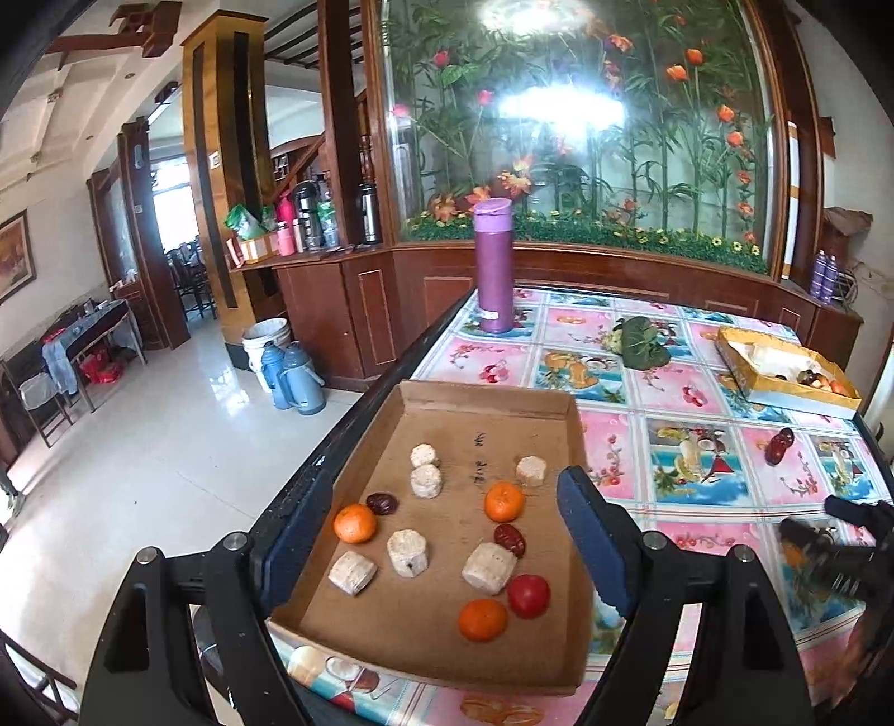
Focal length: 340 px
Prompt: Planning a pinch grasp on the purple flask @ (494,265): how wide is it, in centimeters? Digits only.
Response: 5.9

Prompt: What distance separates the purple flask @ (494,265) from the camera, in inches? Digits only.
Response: 20.9

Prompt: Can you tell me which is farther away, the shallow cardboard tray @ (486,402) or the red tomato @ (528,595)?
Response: shallow cardboard tray

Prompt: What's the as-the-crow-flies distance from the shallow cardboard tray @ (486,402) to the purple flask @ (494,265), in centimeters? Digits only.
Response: 24.9

